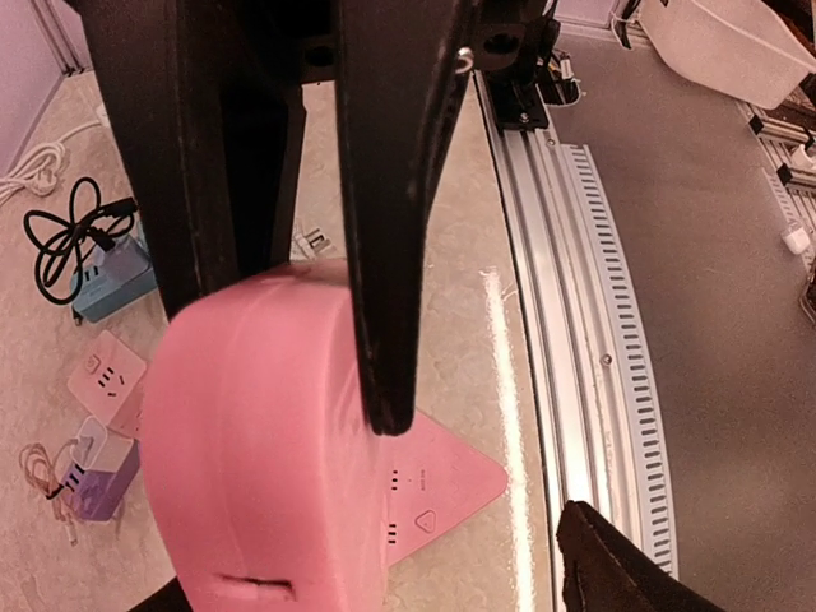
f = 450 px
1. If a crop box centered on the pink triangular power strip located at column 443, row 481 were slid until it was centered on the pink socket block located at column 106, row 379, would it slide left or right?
Left.
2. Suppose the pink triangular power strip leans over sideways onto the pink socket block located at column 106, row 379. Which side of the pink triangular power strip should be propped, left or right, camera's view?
Left.
